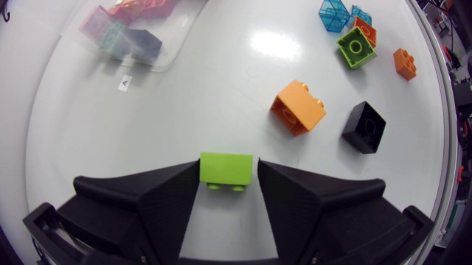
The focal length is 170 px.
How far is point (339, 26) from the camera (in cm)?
13.3
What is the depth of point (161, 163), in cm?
13.2
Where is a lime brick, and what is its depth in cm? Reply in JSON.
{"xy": [225, 166], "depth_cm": 9.1}
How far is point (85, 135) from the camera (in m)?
0.147
